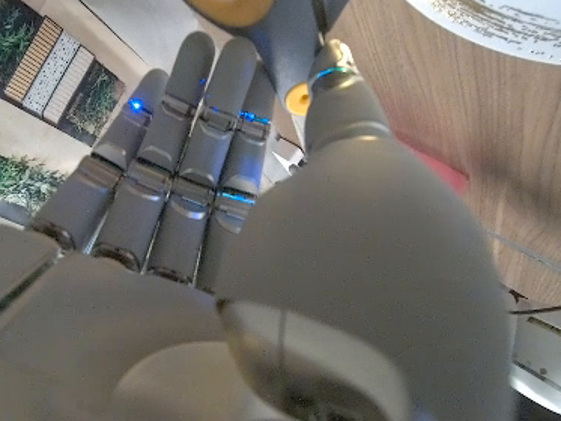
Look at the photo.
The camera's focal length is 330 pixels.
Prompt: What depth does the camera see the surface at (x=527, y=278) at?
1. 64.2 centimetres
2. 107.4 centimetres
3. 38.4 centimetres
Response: 1

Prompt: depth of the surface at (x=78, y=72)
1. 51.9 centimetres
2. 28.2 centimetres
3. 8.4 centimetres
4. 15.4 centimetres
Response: 1

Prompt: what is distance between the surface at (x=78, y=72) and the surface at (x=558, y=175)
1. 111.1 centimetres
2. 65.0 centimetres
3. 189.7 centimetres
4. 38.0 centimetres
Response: 2

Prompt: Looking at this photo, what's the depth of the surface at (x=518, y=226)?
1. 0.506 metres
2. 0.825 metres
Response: 1

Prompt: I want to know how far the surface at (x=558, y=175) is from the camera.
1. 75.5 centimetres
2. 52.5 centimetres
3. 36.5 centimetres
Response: 3

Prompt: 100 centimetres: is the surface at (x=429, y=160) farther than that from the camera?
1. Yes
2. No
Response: 2

